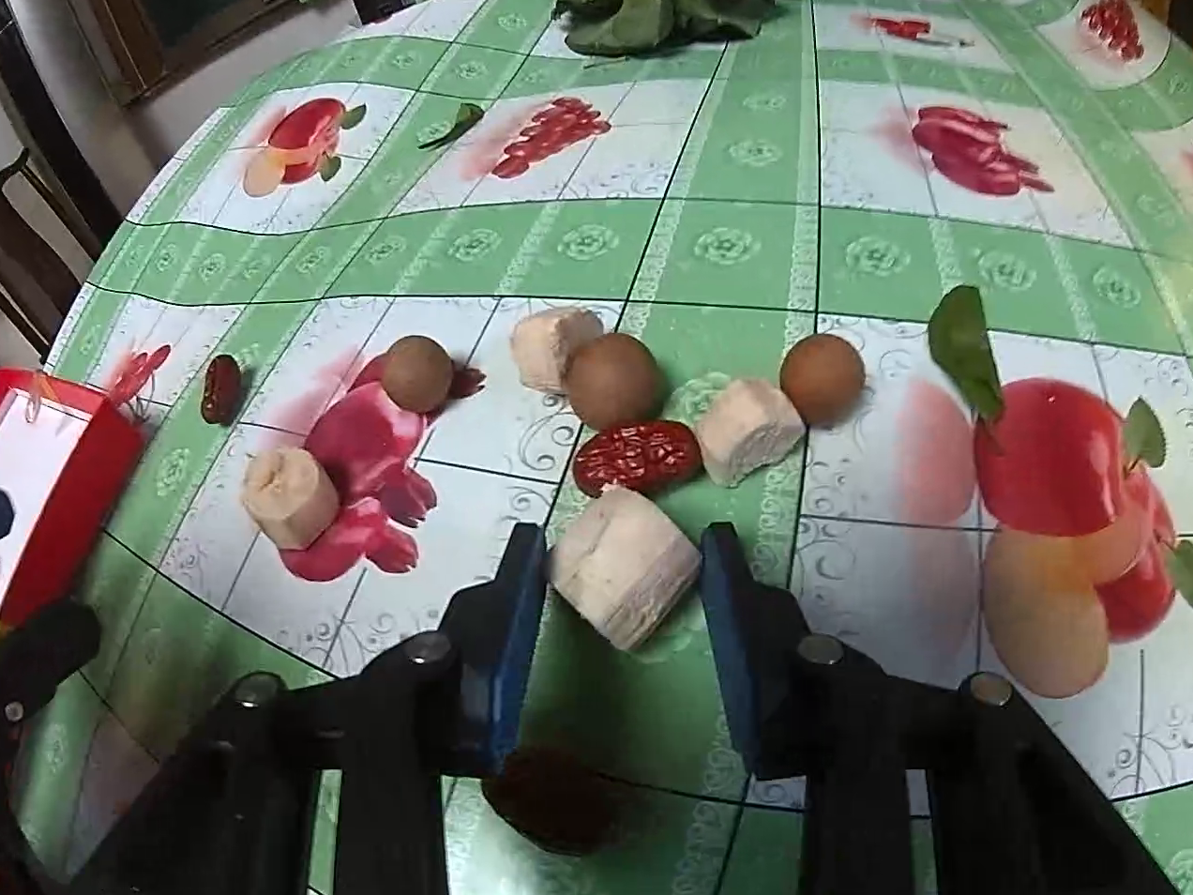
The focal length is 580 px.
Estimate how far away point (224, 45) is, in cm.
113.1
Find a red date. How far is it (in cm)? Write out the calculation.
Pixel: (643, 458)
Edge pixels: (573, 466), (699, 452)
Apparent span = sqrt((699 - 573)**2 + (466 - 452)**2) = 127 px
Actual span ~ 3.0 cm
Depth = focal length * actual span / apparent span = 580 * 3.0 / 127 = 13.7 cm
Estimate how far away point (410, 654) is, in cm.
7.4
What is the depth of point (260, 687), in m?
0.06
